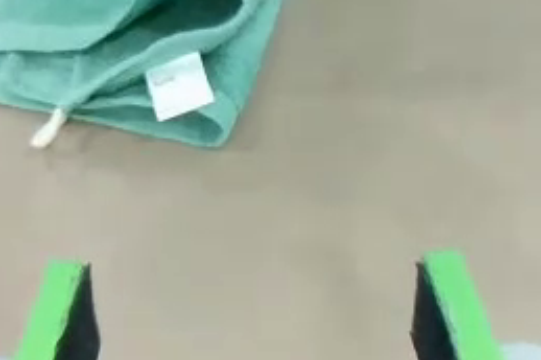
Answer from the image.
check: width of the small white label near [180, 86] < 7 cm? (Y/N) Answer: Y.
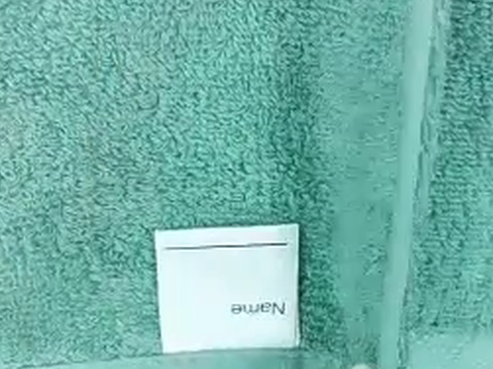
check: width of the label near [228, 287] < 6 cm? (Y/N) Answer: Y.
